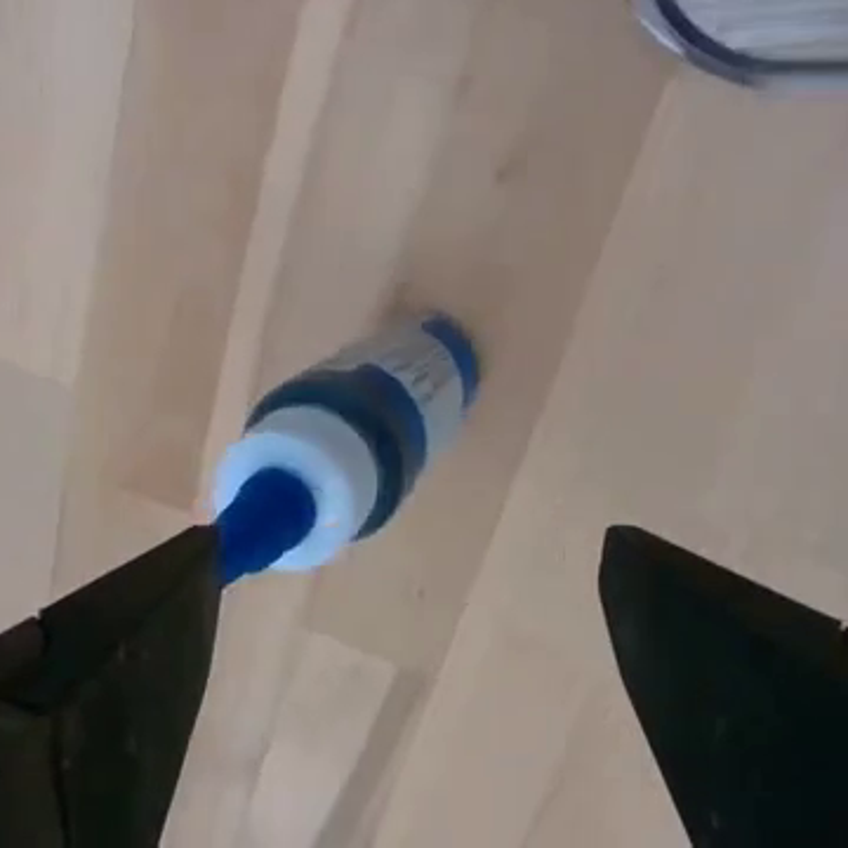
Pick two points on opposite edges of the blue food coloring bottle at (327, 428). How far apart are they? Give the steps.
Physical size ≈ 3.4 cm
Edges: (295, 375), (385, 524)
Apparent size = √((385 − 295)² + (524 − 375)²) = 174 px
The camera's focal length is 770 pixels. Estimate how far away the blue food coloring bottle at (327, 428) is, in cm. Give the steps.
Distance from the camera = focal length × physical size / apparent size = 770 × 3.4 / 174 = 15.0 cm
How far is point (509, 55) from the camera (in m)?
0.188
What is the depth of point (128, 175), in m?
0.222
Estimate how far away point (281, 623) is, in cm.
25.2
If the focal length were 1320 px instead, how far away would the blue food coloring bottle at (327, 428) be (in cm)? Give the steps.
Distance from the camera = focal length × physical size / apparent size = 1320 × 3.4 / 174 = 25.8 cm
